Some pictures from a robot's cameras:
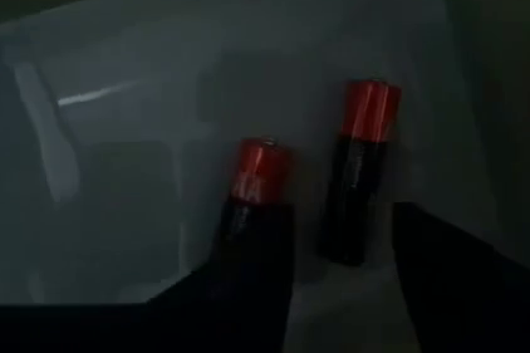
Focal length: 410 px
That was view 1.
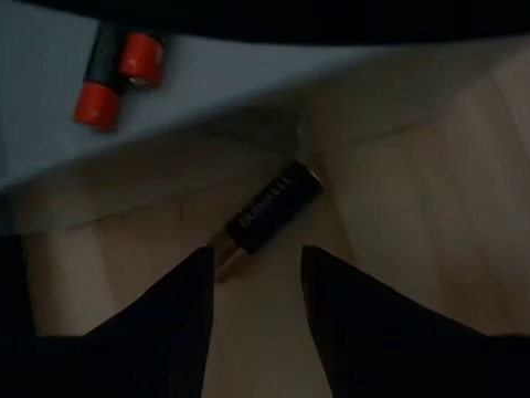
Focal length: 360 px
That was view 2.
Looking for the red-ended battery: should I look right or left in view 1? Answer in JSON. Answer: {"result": "right"}
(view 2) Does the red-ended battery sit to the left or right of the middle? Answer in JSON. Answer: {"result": "left"}
